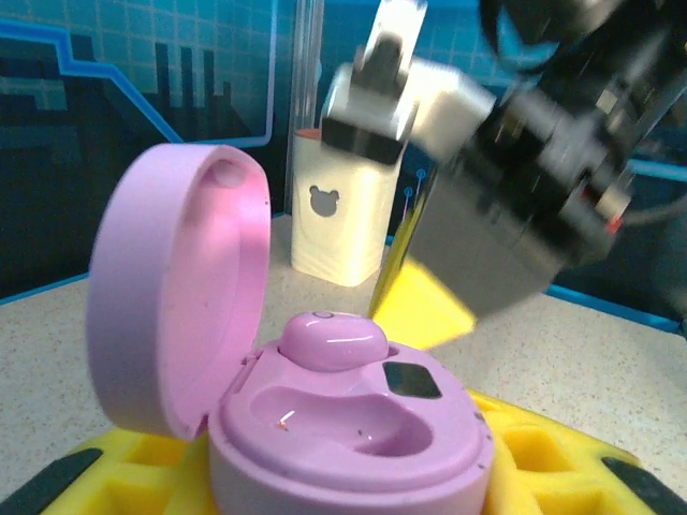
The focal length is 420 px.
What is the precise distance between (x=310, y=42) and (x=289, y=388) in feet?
2.814

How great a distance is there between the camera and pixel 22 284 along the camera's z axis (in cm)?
51.9

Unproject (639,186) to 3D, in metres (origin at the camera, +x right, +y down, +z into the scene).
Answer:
(0.439, -0.105, 0.614)

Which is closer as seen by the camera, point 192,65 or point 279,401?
point 279,401

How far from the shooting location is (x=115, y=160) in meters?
0.576

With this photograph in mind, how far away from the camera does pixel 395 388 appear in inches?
2.68

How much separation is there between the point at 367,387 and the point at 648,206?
0.716 meters

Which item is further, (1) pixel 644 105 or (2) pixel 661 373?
(2) pixel 661 373

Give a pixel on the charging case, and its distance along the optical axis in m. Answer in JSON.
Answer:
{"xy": [344, 428], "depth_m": 0.062}

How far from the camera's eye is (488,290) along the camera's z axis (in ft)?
0.497

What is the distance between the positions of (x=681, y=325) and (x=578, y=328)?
19.8 centimetres

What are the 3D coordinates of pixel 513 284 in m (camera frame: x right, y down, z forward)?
(0.062, 0.010, 0.152)

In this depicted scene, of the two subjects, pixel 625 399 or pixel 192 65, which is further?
pixel 192 65

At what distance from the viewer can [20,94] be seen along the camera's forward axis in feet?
1.516

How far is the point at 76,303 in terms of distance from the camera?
48.9 cm

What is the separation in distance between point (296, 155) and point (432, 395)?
0.533 meters

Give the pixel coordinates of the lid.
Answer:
(177, 300)

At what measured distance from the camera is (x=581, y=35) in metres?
0.183

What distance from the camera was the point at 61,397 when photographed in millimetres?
354
